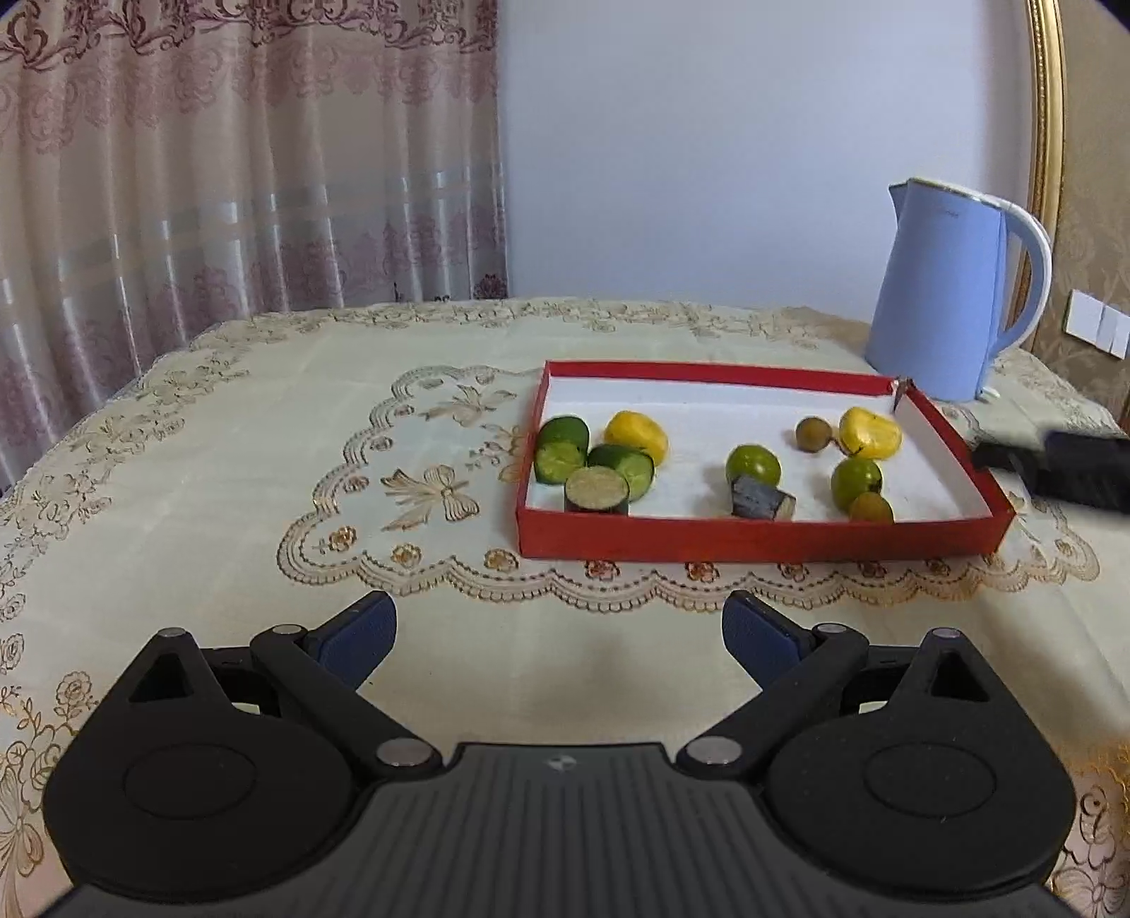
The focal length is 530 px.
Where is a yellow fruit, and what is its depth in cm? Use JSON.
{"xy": [629, 428], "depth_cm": 33.4}
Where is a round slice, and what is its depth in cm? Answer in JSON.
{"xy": [598, 489], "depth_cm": 26.8}
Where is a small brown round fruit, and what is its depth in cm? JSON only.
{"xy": [813, 431], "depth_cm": 34.8}
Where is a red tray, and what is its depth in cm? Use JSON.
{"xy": [732, 406], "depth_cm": 41.1}
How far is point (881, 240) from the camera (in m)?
1.008
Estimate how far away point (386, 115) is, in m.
0.902
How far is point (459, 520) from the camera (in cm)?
29.8
